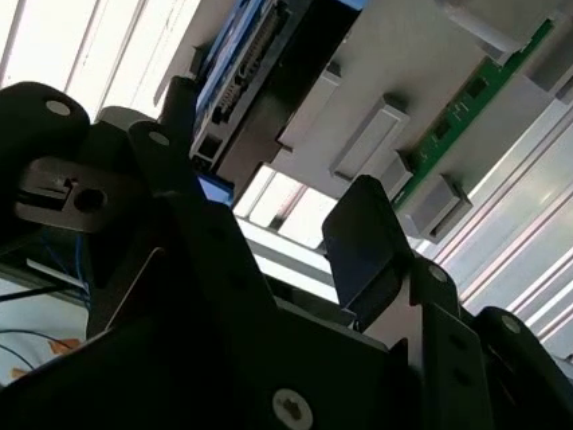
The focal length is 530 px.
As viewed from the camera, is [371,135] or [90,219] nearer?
[90,219]

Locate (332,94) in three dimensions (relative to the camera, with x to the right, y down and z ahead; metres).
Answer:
(0.026, -0.070, 0.312)

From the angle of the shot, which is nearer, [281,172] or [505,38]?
[505,38]

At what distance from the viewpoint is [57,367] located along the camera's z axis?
0.211ft

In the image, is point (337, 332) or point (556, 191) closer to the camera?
point (337, 332)

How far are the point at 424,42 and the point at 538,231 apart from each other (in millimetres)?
170

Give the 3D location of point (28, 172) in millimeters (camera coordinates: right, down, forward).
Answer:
(-47, -8, 92)

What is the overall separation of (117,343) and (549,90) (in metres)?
0.29

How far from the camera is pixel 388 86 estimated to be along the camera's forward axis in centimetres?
31.2

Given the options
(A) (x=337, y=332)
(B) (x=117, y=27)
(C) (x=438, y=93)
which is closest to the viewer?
(A) (x=337, y=332)

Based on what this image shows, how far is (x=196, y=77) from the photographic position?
296mm

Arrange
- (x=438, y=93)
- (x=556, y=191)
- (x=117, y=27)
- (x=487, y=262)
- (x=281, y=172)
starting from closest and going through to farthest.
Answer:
(x=117, y=27), (x=438, y=93), (x=281, y=172), (x=556, y=191), (x=487, y=262)

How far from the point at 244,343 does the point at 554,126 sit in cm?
32.7

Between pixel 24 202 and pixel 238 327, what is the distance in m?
0.05

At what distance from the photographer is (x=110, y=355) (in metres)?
0.07

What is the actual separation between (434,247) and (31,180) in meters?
0.33

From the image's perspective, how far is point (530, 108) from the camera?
325mm

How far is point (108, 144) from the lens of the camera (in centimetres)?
10.9

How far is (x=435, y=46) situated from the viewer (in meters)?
0.30

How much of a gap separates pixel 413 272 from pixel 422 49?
21.2cm

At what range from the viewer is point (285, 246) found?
385 mm

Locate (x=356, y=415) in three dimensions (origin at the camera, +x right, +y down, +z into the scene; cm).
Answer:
(1.0, 2.9, 7.9)

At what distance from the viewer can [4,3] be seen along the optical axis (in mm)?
278
